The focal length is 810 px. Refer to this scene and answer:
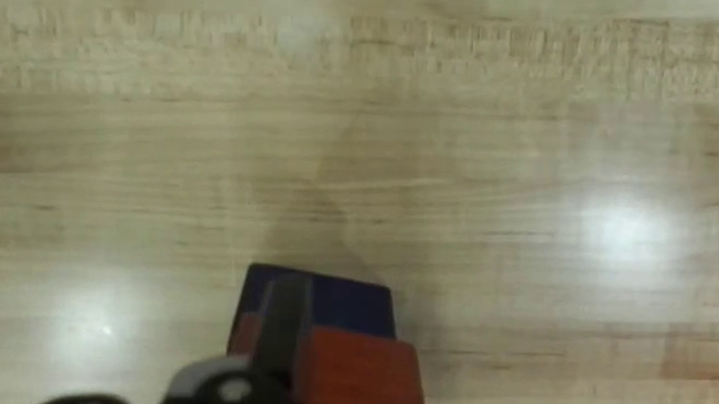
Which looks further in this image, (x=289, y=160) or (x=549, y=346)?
(x=549, y=346)

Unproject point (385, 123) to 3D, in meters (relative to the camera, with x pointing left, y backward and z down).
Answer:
(-0.008, -0.260, -0.025)

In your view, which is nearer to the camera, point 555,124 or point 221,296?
point 555,124

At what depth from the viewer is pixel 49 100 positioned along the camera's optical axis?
0.259 metres

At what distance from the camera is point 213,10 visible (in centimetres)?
24.9

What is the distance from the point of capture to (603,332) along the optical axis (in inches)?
11.22

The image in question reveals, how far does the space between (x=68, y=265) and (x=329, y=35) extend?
0.118 meters

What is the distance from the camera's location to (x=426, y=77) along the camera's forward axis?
10.04 inches

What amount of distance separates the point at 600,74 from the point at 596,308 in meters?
0.083

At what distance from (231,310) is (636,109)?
0.152 m

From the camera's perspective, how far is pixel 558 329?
28.4cm

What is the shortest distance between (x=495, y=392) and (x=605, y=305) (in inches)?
2.01

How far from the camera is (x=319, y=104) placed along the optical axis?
10.17 inches

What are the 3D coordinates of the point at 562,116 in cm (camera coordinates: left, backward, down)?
(-6.6, -25.9, -2.8)

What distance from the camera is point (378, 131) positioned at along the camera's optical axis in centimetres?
26.1

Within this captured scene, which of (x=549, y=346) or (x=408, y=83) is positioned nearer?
(x=408, y=83)

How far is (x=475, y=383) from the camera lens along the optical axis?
0.959 feet

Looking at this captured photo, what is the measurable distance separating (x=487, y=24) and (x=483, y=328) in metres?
0.106

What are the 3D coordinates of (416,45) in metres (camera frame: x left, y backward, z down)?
(-0.018, -0.252, -0.049)

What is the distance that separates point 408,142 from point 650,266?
95mm

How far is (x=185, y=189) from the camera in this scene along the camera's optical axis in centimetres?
26.8
